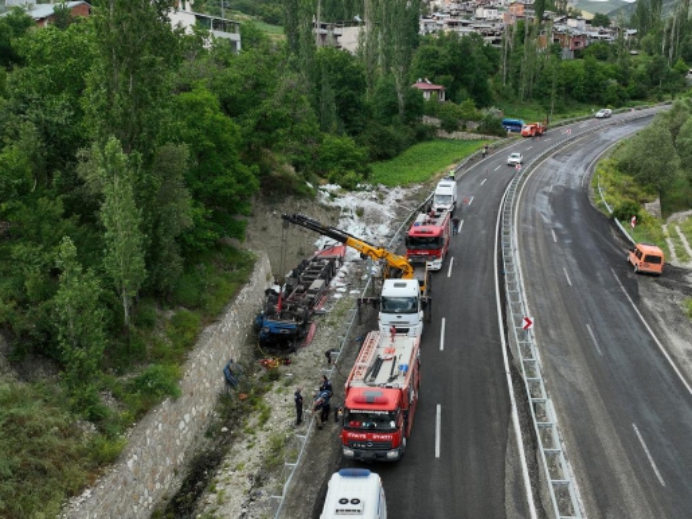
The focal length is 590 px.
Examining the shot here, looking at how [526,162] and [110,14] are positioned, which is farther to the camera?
[526,162]

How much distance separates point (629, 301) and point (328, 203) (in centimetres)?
2631

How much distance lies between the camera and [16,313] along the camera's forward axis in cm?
2259

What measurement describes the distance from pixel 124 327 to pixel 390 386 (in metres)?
12.1

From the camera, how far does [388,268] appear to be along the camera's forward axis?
36.0 meters

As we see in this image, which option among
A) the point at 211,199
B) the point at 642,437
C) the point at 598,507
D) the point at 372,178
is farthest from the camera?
the point at 372,178

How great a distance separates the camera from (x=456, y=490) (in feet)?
68.4

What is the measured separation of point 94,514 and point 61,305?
7114 mm

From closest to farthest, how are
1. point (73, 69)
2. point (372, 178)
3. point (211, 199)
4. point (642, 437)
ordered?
1. point (642, 437)
2. point (73, 69)
3. point (211, 199)
4. point (372, 178)

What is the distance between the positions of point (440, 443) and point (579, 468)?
531 centimetres

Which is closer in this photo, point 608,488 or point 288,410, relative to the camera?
point 608,488

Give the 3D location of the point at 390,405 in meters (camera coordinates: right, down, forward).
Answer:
(1.59, 5.21, 21.13)

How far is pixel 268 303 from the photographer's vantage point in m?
34.3

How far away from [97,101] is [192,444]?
49.5 ft

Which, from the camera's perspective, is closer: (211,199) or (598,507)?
(598,507)

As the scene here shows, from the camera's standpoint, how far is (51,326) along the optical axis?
73.6 ft

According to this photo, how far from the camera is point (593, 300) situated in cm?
3584

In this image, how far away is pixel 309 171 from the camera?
5608 cm

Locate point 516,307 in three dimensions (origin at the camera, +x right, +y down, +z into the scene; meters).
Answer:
(10.00, 2.80, 34.22)

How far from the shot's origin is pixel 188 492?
74.8 feet

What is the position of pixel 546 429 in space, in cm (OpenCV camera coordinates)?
(824, 699, 2396)

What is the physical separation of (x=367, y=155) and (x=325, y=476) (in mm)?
52628

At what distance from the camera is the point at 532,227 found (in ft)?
162
